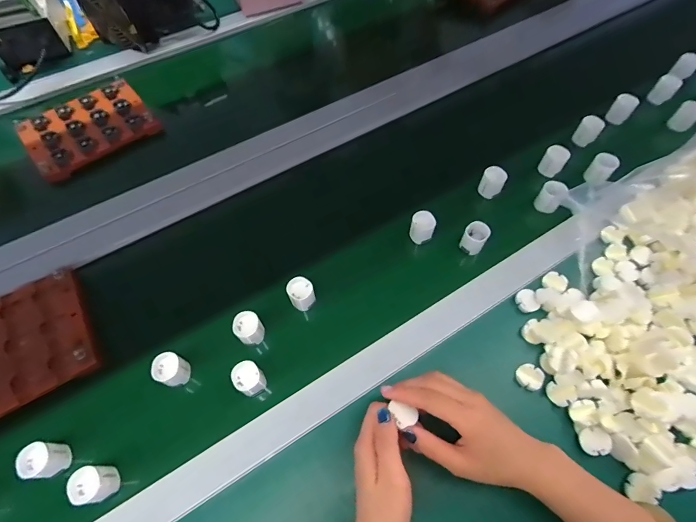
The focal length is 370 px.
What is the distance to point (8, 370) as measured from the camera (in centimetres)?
42.2

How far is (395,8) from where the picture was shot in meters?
0.95

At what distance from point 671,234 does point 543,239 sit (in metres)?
0.15

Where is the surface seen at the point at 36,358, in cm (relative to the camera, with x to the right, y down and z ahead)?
(-36.1, 11.3, 42.7)

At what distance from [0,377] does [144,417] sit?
16.0 centimetres

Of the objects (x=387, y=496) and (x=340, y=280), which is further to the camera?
(x=340, y=280)

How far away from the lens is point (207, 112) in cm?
87.6

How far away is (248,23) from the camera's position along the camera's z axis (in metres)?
0.76

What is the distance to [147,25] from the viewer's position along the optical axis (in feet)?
2.26

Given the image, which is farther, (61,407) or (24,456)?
(61,407)

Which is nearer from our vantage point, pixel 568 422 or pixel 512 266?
pixel 568 422

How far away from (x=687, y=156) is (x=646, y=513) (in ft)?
1.48

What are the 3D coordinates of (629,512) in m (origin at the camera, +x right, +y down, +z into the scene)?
(0.238, 0.212, 0.312)

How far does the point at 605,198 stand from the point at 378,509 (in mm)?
456

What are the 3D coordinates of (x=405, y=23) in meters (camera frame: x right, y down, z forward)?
(0.152, -0.623, 0.968)

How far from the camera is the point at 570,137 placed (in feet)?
1.95

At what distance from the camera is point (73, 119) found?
2.002ft

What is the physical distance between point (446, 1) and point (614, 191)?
662mm

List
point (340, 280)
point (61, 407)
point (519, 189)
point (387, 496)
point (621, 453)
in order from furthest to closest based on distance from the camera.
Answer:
point (340, 280)
point (519, 189)
point (61, 407)
point (621, 453)
point (387, 496)

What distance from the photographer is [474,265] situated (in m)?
0.58

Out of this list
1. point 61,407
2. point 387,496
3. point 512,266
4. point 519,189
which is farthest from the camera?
point 519,189

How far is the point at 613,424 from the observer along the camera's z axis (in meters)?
0.37

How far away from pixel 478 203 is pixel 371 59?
0.46 meters
